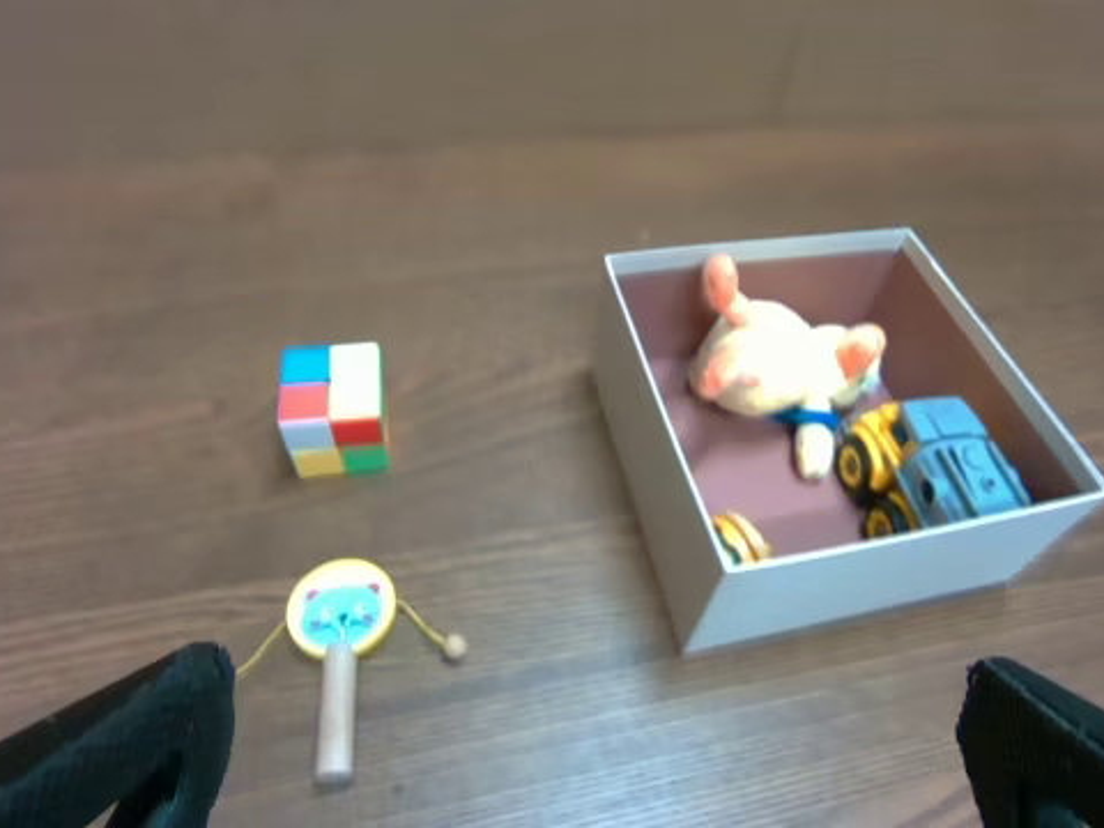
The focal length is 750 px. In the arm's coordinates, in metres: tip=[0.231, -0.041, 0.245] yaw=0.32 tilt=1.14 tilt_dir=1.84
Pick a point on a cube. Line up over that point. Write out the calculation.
Cube: pixel (330, 403)
Spot straight below the gripper: below the picture
Error right in the picture ≈ -0.113 m
Error up in the picture ≈ 0.205 m
Picture right, in the arm's axes = (cos(yaw), sin(yaw)) = (cos(0.32), sin(0.32)) = (0.949, 0.315)
Picture up, in the arm's axes = (-sin(yaw), cos(yaw)) = (-0.315, 0.949)
Move = error right × picture right + error up × picture up = -0.113 × (0.949, 0.315) + 0.205 × (-0.315, 0.949) = (-0.172, 0.159) m
Target = tip + move = (0.231, -0.041) + (-0.172, 0.159) = (0.059, 0.118) m
Distance to move = √((-0.172)² + 0.159²) = 0.234 m
Already lined up (within 0.02 m)? 0.234 ≥ 0.02, so no
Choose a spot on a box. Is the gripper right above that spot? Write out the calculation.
Box: pixel (707, 458)
Spot straight below the gripper: below the picture
Error right in the picture ≈ 0.090 m
Error up in the picture ≈ 0.222 m
Picture right, in the arm's axes = (cos(yaw), sin(yaw)) = (cos(0.32), sin(0.32)) = (0.949, 0.315)
Picture up, in the arm's axes = (-sin(yaw), cos(yaw)) = (-0.315, 0.949)
Move = error right × picture right + error up × picture up = 0.090 × (0.949, 0.315) + 0.222 × (-0.315, 0.949) = (0.015, 0.239) m
Target = tip + move = (0.231, -0.041) + (0.015, 0.239) = (0.246, 0.198) m
Distance to move = √(0.015² + 0.239²) = 0.239 m
Lined up (within 0.02 m)? 0.239 ≥ 0.02, so no
